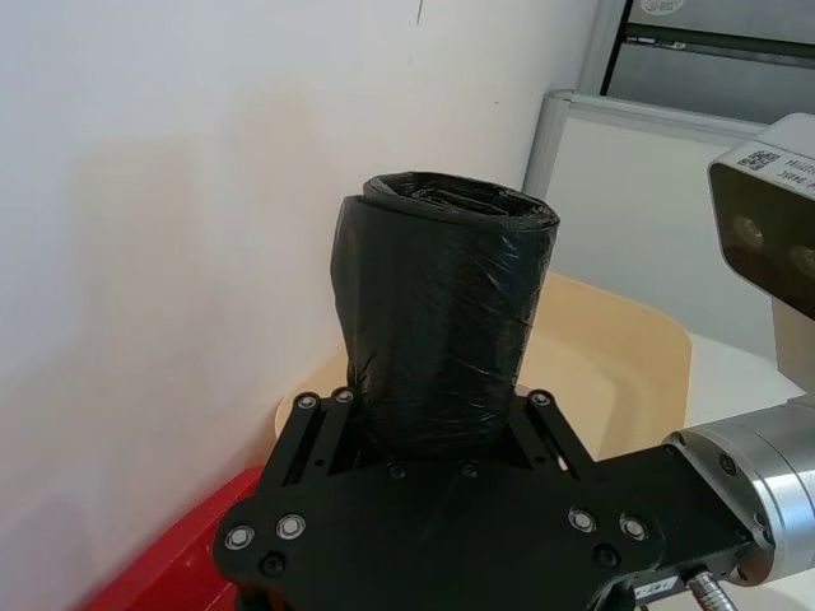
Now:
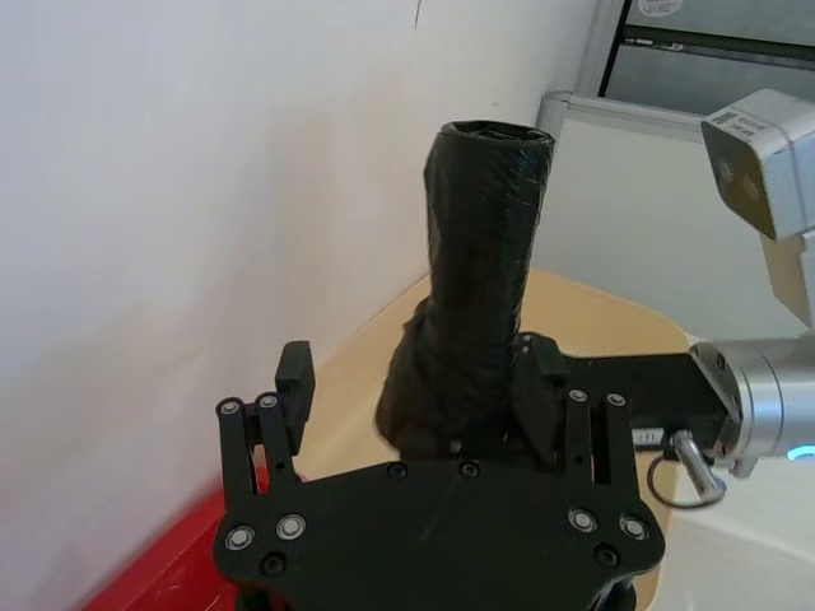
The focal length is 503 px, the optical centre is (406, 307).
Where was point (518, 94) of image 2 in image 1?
[520, 93]
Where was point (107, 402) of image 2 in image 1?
[111, 401]
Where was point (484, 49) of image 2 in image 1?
[486, 47]
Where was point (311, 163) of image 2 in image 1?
[313, 162]
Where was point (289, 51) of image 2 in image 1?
[292, 50]
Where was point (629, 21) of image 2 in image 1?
[631, 19]
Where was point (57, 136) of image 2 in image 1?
[62, 136]
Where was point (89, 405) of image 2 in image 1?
[93, 403]
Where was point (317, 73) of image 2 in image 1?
[320, 72]
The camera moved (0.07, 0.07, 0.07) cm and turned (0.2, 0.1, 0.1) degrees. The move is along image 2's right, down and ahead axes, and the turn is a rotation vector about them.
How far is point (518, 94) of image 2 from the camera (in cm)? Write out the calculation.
Match in image 1: (520, 93)
Lens distortion: small
Corrected for the turn = (520, 93) rotated by (-0.2, -0.1, -0.1) degrees = (519, 95)
Disparity in x = 519 - 518 = 1 px, too small to triangulate
Estimated depth ≈ 65.2 cm
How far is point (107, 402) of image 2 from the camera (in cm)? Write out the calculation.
Match in image 1: (111, 401)
Lens distortion: small
Corrected for the turn = (111, 401) rotated by (-0.2, -0.1, -0.1) degrees = (110, 403)
Disparity in x = 110 - 107 = 3 px, too small to triangulate
Estimated depth ≈ 20.5 cm
